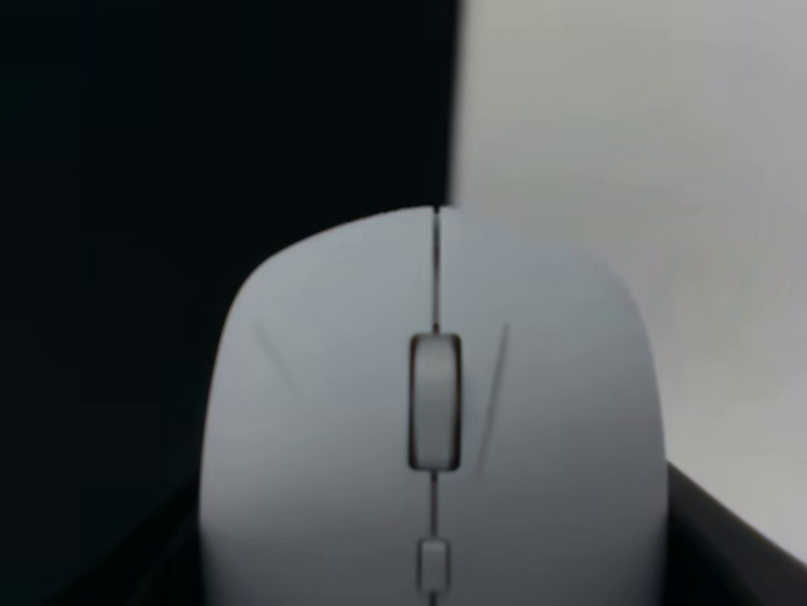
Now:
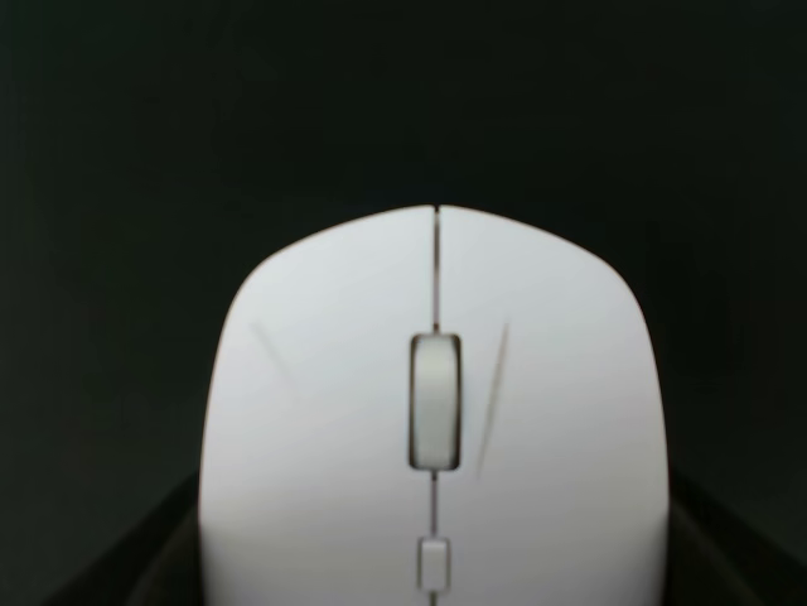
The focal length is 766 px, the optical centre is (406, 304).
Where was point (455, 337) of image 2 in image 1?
moved
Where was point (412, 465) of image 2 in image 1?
moved
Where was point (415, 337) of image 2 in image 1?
moved
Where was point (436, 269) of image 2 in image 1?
moved
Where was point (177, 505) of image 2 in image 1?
on the gripper
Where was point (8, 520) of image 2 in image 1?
out of view
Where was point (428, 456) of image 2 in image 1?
moved
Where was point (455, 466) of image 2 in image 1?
moved
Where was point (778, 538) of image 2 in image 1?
on the gripper
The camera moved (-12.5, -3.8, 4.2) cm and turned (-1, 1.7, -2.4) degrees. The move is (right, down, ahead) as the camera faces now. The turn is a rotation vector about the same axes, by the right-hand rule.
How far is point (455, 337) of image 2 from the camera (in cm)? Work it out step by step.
Match in image 1: it moved, so can't triangulate
Depth ≈ 10.2 cm
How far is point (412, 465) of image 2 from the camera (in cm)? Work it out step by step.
Match in image 1: it moved, so can't triangulate
Depth ≈ 9.9 cm
